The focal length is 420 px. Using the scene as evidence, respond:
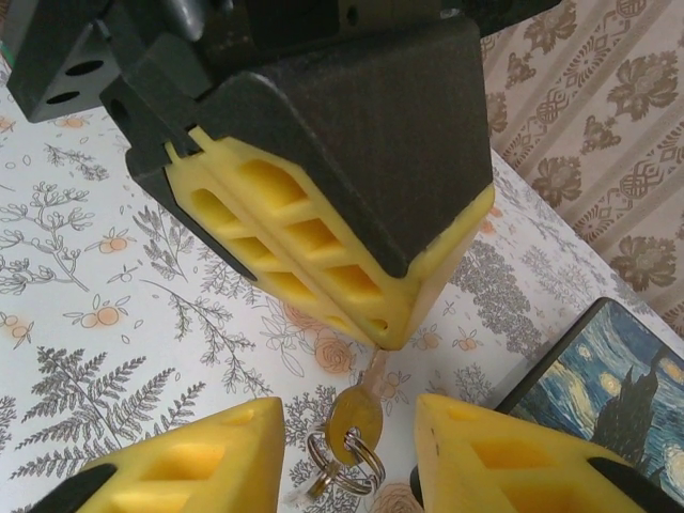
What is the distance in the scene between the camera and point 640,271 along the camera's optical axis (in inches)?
19.04

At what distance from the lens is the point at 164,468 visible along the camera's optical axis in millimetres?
67

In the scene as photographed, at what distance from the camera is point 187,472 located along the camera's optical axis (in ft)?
0.238

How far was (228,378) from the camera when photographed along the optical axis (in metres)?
0.253

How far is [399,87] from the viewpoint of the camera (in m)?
0.064

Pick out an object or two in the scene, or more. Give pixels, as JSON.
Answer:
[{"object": "key", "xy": [352, 418]}]

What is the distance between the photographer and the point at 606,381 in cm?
23.7

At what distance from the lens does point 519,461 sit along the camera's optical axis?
7.2 cm

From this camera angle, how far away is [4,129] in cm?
31.8

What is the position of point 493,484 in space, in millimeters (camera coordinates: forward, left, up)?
(57, -21, -32)

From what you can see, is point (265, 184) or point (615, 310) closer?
point (265, 184)

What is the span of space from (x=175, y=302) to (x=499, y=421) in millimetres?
243

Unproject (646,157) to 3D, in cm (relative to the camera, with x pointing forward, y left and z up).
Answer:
(45.9, -33.5, 11.0)

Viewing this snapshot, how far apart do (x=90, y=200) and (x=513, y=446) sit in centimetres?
32.5

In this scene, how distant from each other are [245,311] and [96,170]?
6.60 inches

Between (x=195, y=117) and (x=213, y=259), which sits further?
(x=213, y=259)

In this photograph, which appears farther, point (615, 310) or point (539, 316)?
point (539, 316)
